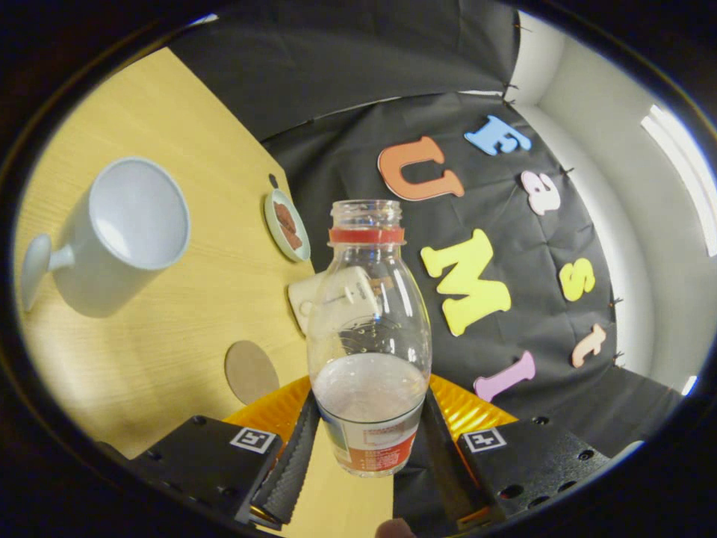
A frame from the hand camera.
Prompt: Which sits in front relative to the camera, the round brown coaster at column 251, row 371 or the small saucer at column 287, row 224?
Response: the round brown coaster

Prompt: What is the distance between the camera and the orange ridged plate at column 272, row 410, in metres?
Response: 0.091 m

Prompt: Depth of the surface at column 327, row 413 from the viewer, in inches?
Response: 3.8 in

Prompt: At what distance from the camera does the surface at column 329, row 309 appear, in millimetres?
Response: 97 mm

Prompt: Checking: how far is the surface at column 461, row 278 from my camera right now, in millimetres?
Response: 787 mm

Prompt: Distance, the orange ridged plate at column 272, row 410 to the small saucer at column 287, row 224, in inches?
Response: 21.2 in

